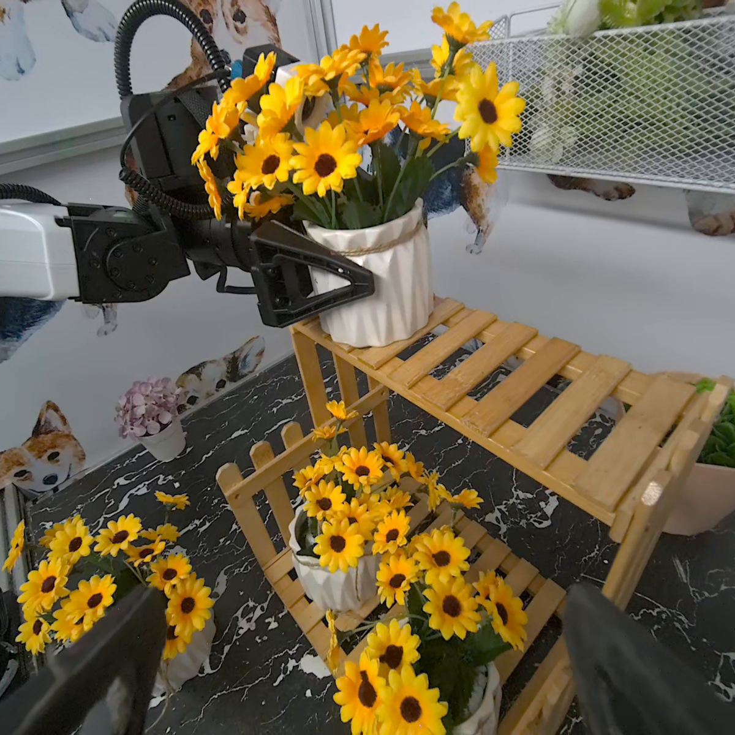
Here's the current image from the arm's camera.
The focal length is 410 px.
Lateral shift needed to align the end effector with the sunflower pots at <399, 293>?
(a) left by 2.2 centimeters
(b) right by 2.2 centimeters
(b) right by 2.2 centimeters
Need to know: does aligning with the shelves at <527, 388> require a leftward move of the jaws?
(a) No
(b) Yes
(a) No
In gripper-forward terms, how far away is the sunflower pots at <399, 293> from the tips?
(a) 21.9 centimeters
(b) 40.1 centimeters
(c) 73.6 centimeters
(a) 21.9 centimeters
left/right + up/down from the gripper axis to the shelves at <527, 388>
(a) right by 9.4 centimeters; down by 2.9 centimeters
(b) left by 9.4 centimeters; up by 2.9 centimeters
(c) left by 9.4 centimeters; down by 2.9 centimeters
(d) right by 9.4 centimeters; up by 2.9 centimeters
(a) right by 9.4 centimeters; down by 2.9 centimeters
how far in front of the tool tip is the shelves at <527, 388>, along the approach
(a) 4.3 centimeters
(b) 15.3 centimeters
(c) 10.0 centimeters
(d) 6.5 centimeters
(b) 15.3 centimeters
